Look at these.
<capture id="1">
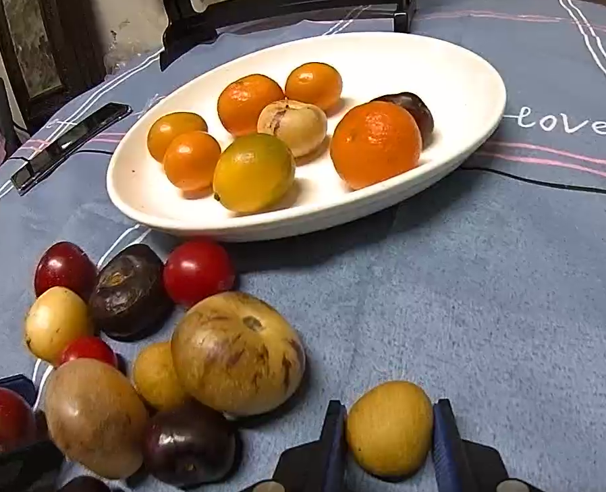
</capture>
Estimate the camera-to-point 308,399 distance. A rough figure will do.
14cm
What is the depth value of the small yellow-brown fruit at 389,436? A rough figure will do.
10cm
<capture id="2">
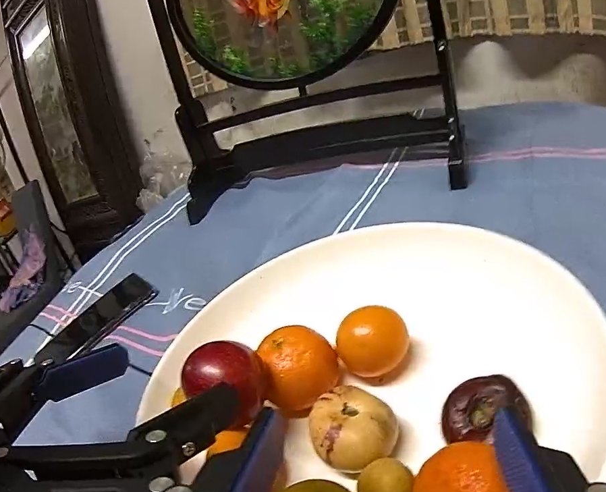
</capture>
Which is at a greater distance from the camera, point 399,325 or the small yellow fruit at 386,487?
point 399,325
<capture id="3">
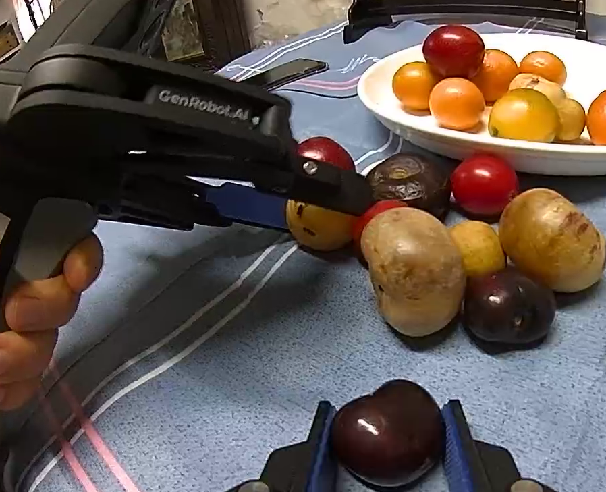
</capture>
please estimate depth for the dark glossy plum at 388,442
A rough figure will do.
9cm
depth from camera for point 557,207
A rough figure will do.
12cm
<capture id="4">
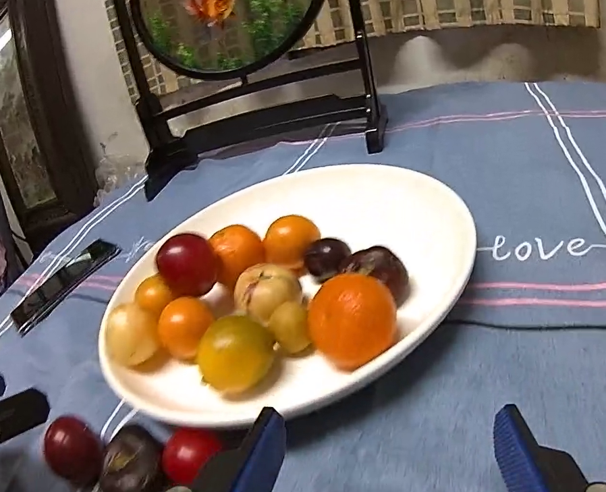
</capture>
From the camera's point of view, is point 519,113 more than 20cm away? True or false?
true
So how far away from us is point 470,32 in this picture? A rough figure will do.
95cm
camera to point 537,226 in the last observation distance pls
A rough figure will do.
25cm
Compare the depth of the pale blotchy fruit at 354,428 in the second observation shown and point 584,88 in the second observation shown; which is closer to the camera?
the pale blotchy fruit at 354,428 in the second observation shown
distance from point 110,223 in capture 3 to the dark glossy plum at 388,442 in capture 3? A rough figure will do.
28cm
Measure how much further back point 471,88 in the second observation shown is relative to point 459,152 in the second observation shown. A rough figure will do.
56cm
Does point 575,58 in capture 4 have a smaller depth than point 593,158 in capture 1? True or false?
false
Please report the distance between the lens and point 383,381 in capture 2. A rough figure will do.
21cm
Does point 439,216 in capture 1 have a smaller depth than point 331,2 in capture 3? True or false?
true
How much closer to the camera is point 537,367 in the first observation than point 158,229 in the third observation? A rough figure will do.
15cm
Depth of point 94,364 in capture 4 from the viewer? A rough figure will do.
28cm
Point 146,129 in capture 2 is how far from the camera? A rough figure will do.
157cm
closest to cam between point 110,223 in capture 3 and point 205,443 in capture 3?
point 205,443 in capture 3
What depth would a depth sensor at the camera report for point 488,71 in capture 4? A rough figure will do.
98cm
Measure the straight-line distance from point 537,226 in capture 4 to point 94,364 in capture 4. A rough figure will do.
34cm
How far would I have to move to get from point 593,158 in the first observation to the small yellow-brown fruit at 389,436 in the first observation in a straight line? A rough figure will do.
20cm
